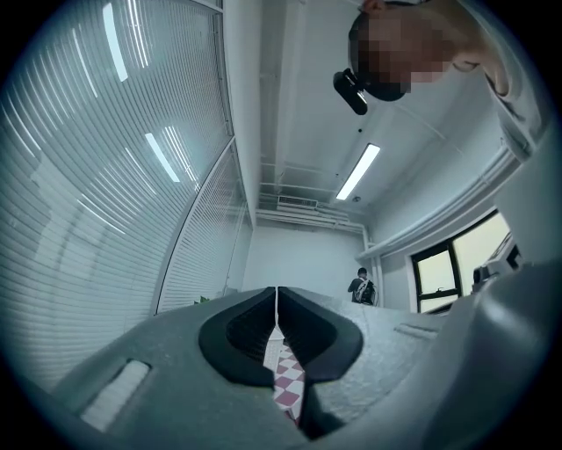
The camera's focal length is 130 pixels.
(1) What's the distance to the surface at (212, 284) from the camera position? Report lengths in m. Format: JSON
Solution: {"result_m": 1.12}
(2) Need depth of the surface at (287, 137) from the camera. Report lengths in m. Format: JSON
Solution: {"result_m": 2.09}
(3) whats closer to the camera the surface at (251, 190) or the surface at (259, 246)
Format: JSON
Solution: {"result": "surface at (251, 190)"}
